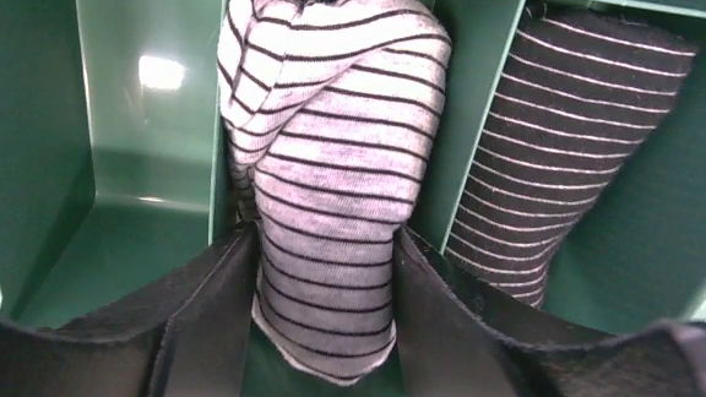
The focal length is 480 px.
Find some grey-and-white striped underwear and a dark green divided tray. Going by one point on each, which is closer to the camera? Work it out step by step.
Grey-and-white striped underwear: pixel (331, 85), depth ≈ 11.0 cm
Dark green divided tray: pixel (75, 183), depth ≈ 17.3 cm
Comparison: 11.0 < 17.3
Closer: grey-and-white striped underwear
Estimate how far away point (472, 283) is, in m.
0.094
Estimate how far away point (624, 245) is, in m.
0.141
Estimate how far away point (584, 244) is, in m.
0.158
